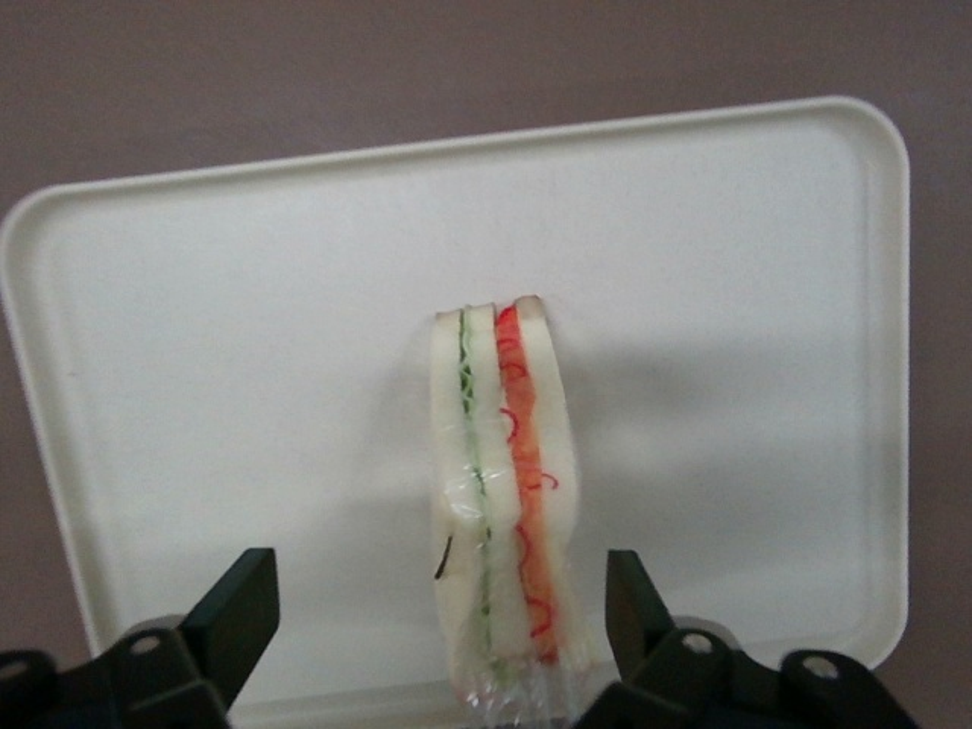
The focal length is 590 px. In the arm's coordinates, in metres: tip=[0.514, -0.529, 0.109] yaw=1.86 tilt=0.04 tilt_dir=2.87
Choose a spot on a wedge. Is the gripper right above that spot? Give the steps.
Wedge: at (500, 515)
Where the gripper would land: (453, 498)
Gap right in the image ≈ 0.017 m
Gap up in the image ≈ -0.006 m
Image right, in the arm's axes = (cos(yaw), sin(yaw)) = (cos(1.86), sin(1.86)) = (-0.285, 0.958)
Image up, in the arm's axes = (-sin(yaw), cos(yaw)) = (-0.958, -0.285)
Move = gap right · image right + gap up · image up = 0.017 · (-0.285, 0.958) + (-0.006) · (-0.958, -0.285) = (0.001, 0.018) m
Goal = tip + move = (0.514, -0.529) + (0.001, 0.018) = (0.515, -0.511) m
Distance to move = √(0.001² + 0.018²) = 0.018 m
Lined up (within 0.02 m)? 0.018 < 0.02, so yes
